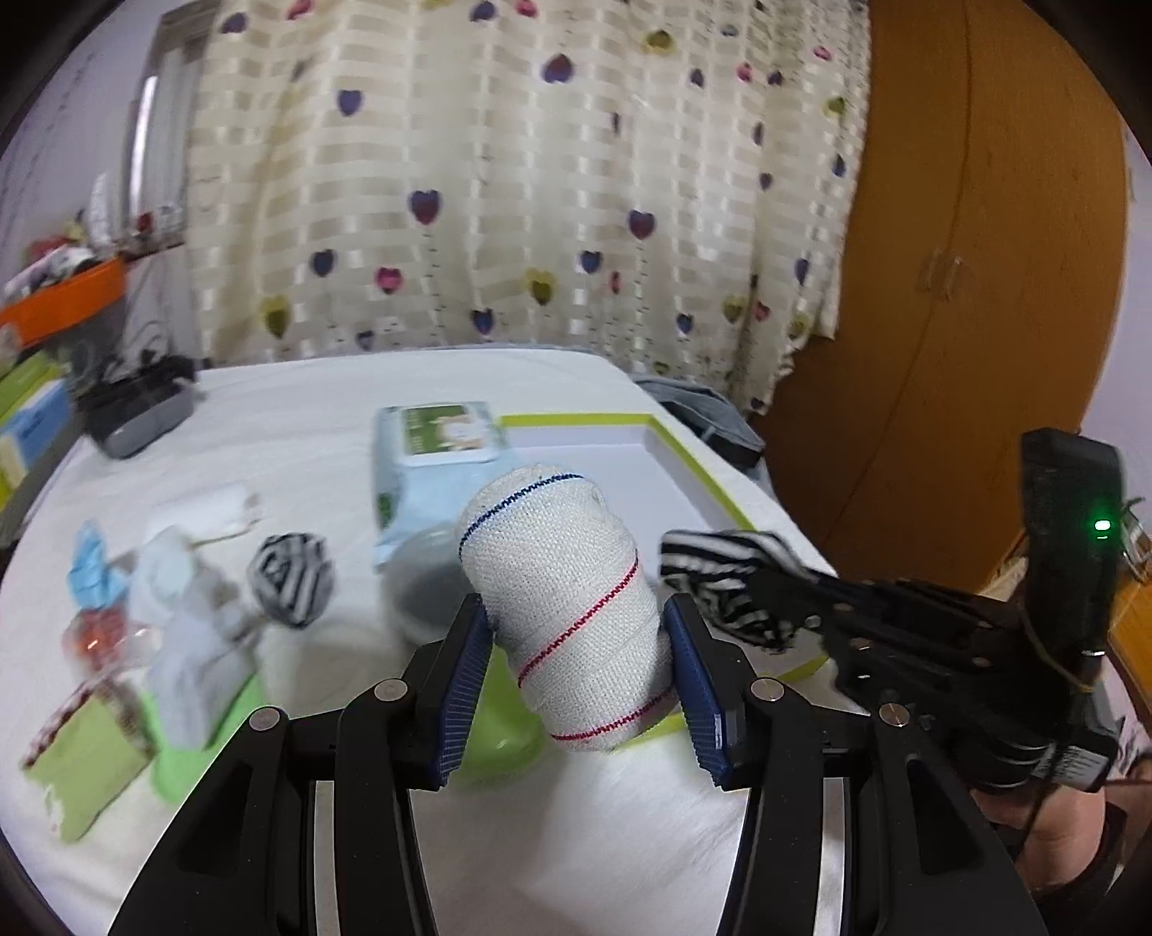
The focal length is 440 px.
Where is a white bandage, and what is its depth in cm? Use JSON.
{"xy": [554, 567], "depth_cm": 10.3}
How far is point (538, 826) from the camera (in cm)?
15.7
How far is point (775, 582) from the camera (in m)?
0.169
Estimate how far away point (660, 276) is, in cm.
84.7
